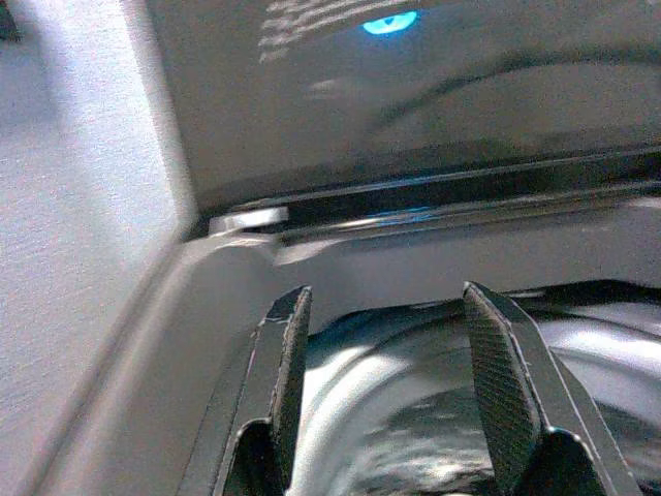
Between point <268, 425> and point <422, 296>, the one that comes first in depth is point <268, 425>.
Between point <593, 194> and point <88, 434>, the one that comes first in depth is point <88, 434>.
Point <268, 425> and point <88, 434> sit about six inches from each other.
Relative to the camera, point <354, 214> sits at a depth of thirteen inches.
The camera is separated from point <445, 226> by thirteen inches.
